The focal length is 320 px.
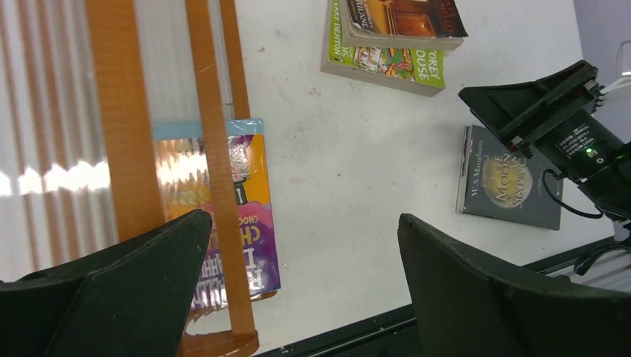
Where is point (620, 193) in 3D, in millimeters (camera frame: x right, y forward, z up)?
(290, 301, -10)

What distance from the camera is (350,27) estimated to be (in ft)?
1.455

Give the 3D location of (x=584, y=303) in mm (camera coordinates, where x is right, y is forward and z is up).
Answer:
(40, 47, -18)

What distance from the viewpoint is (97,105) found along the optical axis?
144 millimetres

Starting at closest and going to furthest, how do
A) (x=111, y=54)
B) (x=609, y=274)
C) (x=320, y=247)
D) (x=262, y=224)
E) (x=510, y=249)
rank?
(x=111, y=54) < (x=262, y=224) < (x=320, y=247) < (x=510, y=249) < (x=609, y=274)

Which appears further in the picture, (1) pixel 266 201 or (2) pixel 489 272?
(1) pixel 266 201

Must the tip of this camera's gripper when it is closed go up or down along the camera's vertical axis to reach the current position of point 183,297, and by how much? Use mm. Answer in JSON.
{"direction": "down", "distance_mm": 27}

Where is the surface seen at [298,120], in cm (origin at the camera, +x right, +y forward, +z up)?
(-2.3, 47.1, 9.1)

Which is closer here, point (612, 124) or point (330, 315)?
point (330, 315)

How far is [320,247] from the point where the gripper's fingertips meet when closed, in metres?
0.332

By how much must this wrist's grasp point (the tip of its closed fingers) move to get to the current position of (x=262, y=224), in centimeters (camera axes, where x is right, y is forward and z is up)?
(-5.9, 25.0, -3.5)

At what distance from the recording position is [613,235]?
648mm

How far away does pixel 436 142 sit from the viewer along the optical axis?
1.762 ft

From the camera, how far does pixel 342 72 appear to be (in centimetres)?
48.0

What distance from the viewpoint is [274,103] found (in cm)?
46.1

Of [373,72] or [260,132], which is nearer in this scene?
[260,132]

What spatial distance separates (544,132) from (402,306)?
0.322 meters

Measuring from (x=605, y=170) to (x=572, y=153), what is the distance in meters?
0.031

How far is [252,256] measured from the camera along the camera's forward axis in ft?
1.292

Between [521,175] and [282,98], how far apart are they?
0.435 meters

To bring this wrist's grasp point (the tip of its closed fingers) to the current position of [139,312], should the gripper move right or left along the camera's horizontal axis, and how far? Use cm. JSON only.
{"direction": "left", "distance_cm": 4.5}

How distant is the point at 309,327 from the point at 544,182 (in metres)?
0.474

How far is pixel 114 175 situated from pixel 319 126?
0.363 metres

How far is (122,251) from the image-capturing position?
9.3 cm

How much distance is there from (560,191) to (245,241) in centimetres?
58.6

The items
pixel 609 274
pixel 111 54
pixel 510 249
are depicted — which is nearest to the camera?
pixel 111 54

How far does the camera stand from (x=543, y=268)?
0.590 metres
